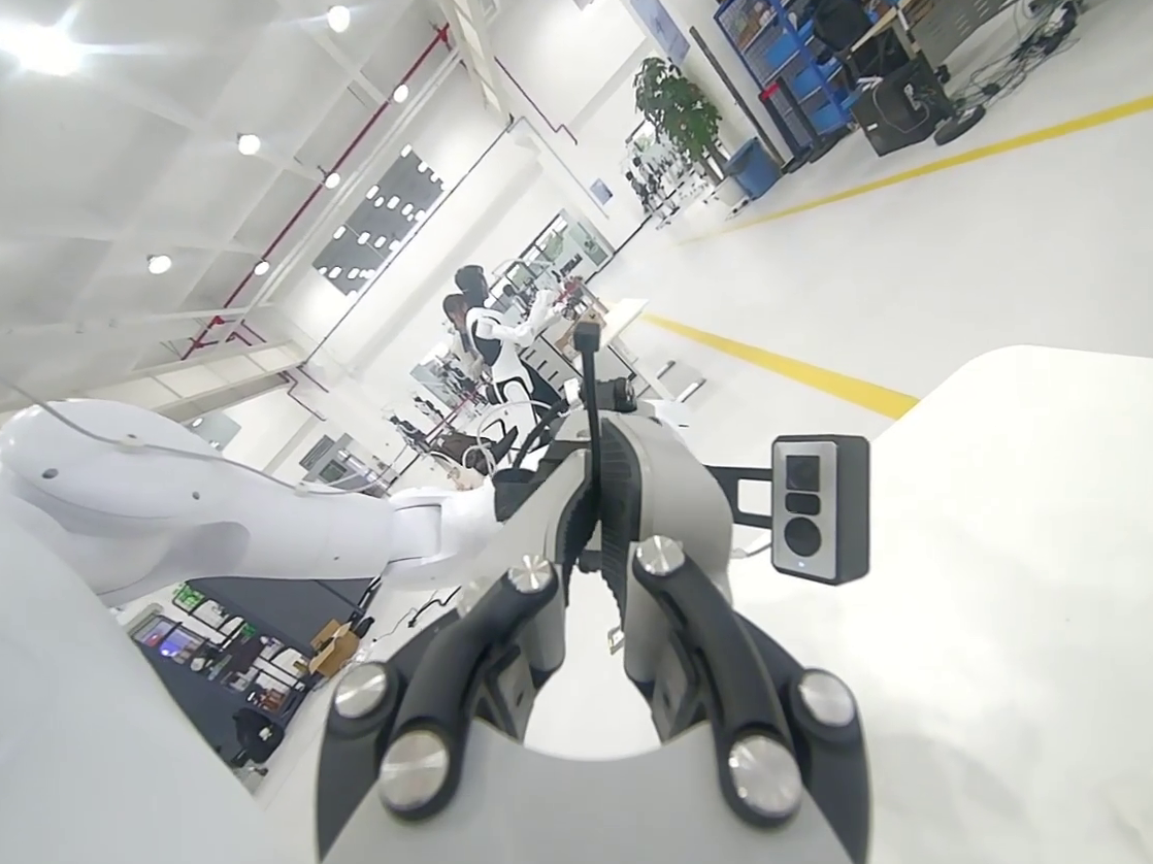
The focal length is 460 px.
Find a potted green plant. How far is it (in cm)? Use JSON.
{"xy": [680, 112], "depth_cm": 470.3}
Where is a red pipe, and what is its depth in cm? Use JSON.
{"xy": [217, 317], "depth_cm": 593.2}
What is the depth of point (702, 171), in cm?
516.7
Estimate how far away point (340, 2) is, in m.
4.663
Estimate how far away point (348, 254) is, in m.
6.320
